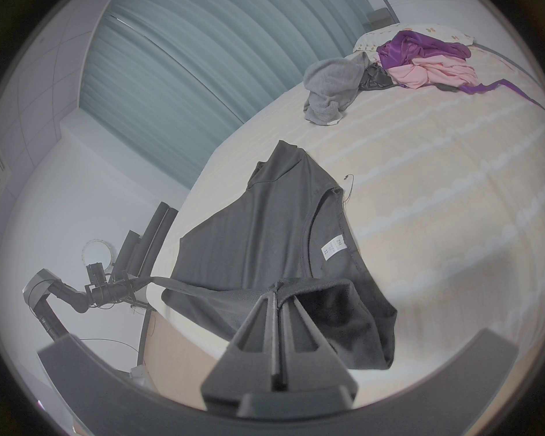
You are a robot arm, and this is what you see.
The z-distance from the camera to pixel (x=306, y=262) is 18 centimeters.
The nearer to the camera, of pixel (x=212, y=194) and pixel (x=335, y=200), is pixel (x=335, y=200).
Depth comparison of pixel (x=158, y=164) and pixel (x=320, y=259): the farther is pixel (x=158, y=164).
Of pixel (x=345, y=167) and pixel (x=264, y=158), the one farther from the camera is pixel (x=264, y=158).
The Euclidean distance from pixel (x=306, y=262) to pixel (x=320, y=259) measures 2 centimeters.
